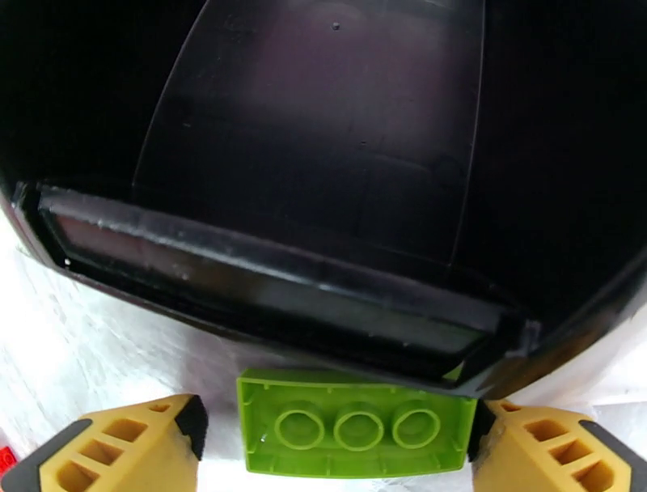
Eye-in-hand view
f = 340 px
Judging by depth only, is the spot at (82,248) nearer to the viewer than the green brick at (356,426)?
yes
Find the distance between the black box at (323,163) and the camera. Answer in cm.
9.0 cm from the camera.
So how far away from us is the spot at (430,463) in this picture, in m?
The spot at (430,463) sits about 0.080 m away.
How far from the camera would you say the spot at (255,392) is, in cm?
Looks like 8.3 cm.
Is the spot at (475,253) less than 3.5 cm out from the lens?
no
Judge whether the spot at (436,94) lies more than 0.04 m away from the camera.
yes
